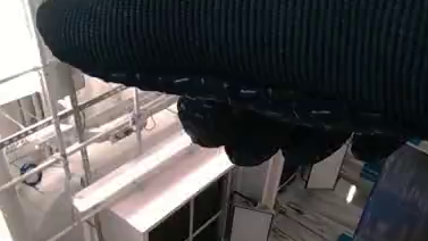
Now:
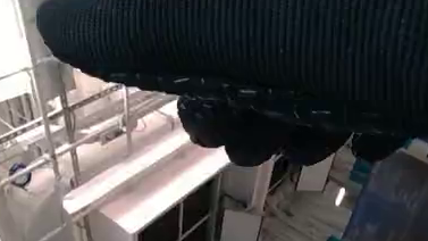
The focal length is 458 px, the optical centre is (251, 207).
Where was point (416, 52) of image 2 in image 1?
on the gripper
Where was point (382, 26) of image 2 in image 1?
on the gripper
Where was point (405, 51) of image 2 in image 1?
on the gripper
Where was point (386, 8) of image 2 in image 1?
on the gripper
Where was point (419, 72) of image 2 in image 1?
on the gripper
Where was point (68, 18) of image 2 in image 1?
on the gripper
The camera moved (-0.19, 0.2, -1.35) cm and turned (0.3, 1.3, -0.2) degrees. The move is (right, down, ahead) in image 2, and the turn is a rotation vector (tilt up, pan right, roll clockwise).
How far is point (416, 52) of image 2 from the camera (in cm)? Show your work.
Same point in image 1: it moves with the camera, so can't triangulate
Depth by eye ≈ 5.7 cm
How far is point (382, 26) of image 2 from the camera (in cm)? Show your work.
Same point in image 1: it moves with the camera, so can't triangulate
Depth by eye ≈ 5.8 cm
